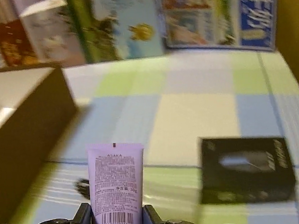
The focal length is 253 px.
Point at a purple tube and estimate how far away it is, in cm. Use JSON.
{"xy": [114, 196], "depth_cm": 13.6}
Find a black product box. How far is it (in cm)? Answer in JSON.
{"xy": [246, 169], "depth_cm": 27.4}
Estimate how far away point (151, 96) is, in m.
0.481
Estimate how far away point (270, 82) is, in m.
0.432
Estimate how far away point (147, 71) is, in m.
0.548
